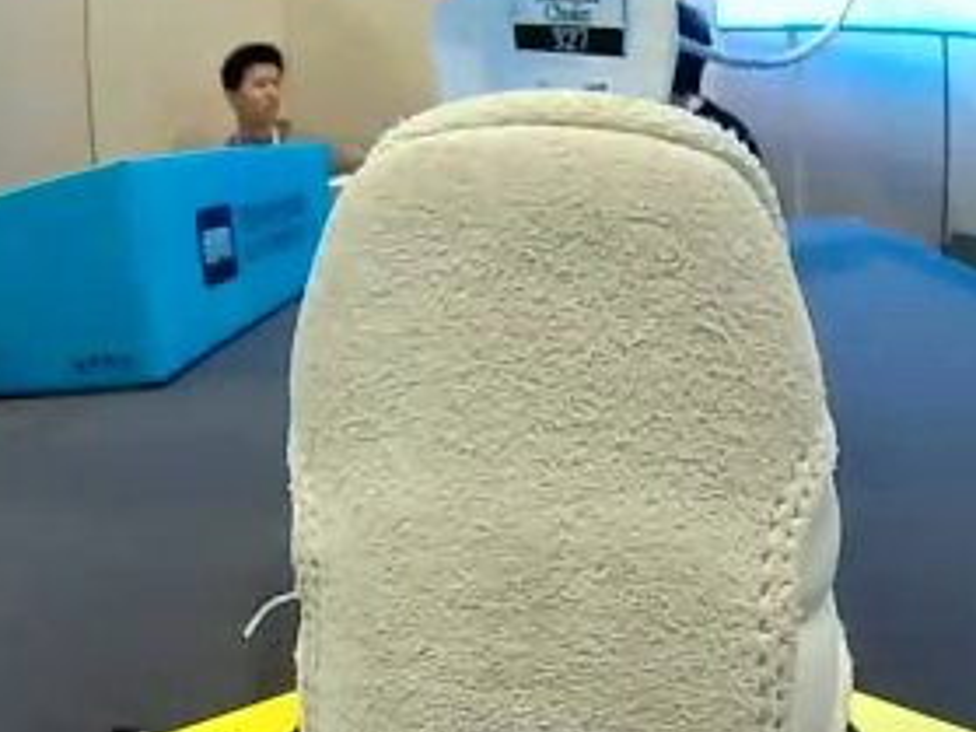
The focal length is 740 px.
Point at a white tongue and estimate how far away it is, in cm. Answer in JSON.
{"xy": [568, 446], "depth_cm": 6.7}
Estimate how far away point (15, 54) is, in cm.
148.3
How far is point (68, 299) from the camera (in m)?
0.383
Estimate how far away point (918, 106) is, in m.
1.809
